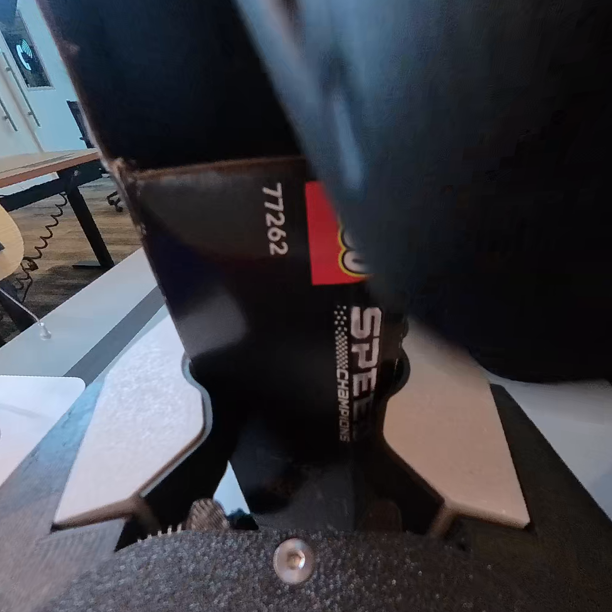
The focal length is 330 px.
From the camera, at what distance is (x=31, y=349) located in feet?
1.537

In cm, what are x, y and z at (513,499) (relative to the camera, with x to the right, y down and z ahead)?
(3.8, 3.6, 6.0)

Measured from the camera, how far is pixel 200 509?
55 millimetres

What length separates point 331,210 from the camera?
0.208ft

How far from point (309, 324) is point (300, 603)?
4.9cm

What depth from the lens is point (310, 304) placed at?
7.3 cm

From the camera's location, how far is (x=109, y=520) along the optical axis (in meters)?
0.054

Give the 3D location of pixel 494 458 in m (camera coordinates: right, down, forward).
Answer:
(0.039, 0.032, 0.067)

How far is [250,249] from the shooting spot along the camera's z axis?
69 mm

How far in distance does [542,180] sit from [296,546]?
62 mm

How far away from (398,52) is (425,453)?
0.068 meters

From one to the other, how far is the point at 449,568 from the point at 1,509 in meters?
0.075

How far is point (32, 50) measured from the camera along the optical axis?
4559mm

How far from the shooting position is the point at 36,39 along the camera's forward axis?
4586mm

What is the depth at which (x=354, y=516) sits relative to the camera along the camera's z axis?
0.355 feet

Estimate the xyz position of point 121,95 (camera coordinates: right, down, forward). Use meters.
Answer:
(-0.031, -0.035, 0.059)

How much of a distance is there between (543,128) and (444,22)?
0.056 ft

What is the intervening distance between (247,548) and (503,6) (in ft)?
0.251
